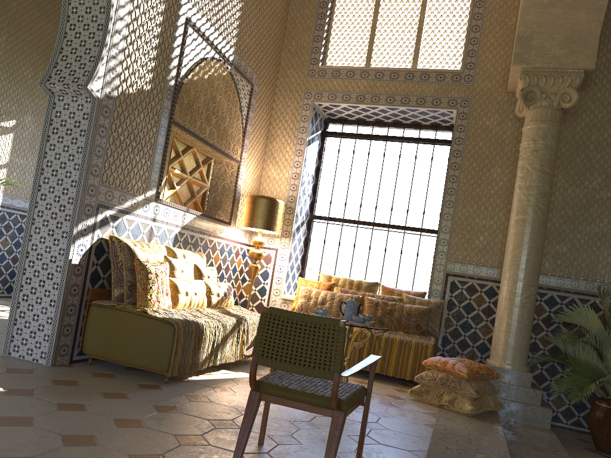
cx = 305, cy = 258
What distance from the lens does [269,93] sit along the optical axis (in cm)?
1065

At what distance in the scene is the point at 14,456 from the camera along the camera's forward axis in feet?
11.3

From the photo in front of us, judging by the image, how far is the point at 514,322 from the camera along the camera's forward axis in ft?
27.4

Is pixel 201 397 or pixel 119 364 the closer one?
pixel 201 397

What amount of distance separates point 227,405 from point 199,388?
2.18 ft

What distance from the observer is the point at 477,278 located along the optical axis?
9.45 metres

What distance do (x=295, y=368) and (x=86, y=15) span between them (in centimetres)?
506

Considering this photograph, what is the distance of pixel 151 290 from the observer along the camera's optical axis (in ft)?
20.8

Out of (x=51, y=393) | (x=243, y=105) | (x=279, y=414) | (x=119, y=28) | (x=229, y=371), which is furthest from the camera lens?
(x=243, y=105)

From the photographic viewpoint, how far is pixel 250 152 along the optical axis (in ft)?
33.4

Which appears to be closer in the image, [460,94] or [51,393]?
[51,393]

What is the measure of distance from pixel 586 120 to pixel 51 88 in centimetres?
839

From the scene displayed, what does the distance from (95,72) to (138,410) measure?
3.75m

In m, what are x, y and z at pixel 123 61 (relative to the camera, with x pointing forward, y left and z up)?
(6.41, 2.21, 2.40)

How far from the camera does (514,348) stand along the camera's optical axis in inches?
328

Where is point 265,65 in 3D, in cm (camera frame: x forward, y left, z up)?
(1030, 77, 376)

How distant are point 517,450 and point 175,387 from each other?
13.4 ft

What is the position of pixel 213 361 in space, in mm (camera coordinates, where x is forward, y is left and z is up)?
(6874, 1200, -1336)

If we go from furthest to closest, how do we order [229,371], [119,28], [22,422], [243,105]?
[243,105]
[229,371]
[119,28]
[22,422]

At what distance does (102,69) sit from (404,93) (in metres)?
5.91

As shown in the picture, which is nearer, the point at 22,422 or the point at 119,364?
the point at 22,422

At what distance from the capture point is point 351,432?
207 inches

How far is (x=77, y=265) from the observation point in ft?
20.2
